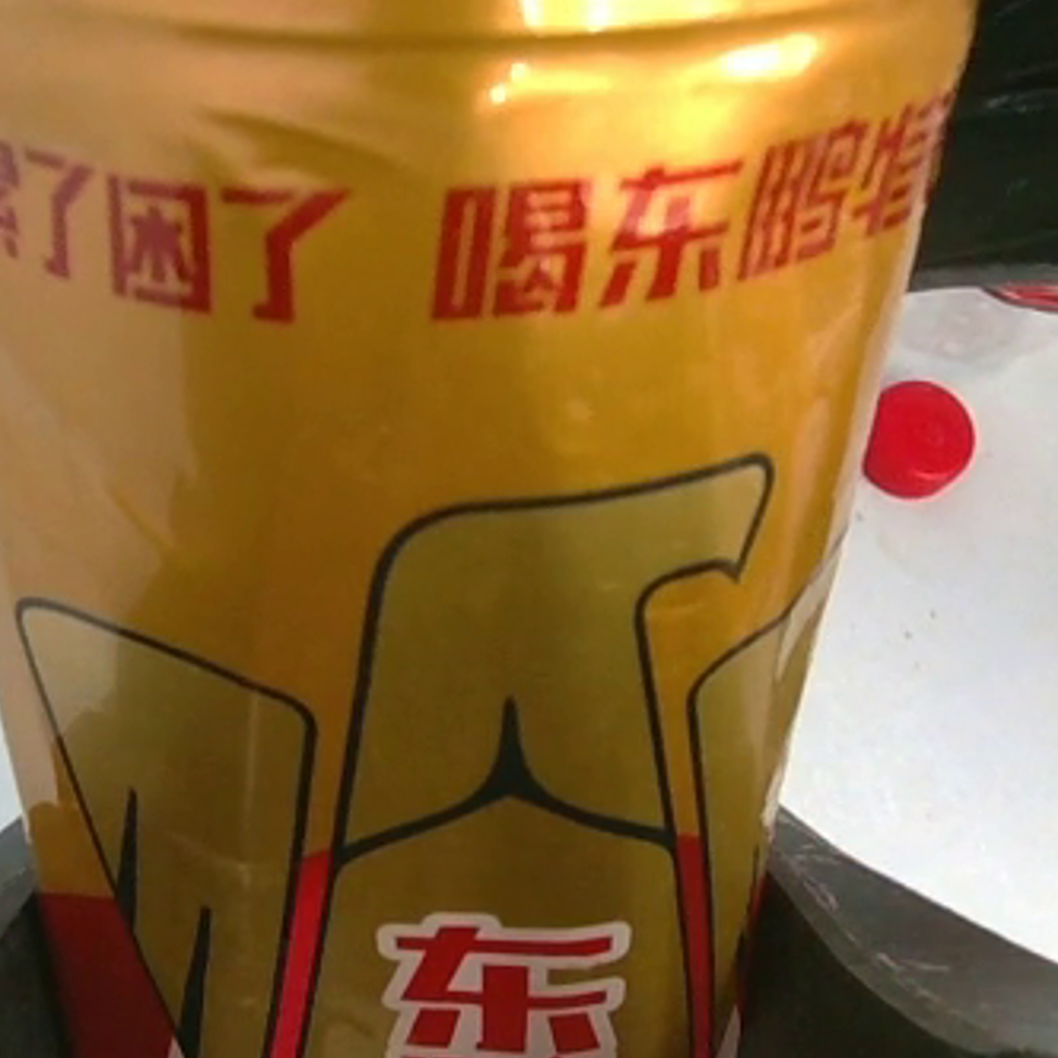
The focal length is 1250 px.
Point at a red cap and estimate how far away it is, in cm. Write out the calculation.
Position in the image: (919, 446)
Edges: (919, 382), (919, 497)
Apparent size = 497 - 382 = 115 px
True size ≈ 3.2 cm
Distance = focal length × true size / apparent size = 1250 × 3.2 / 115 = 34.8 cm
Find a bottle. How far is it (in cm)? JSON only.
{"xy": [405, 252], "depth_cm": 5.9}
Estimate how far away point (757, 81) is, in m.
0.059
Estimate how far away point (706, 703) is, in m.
0.080
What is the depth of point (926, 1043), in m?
0.076
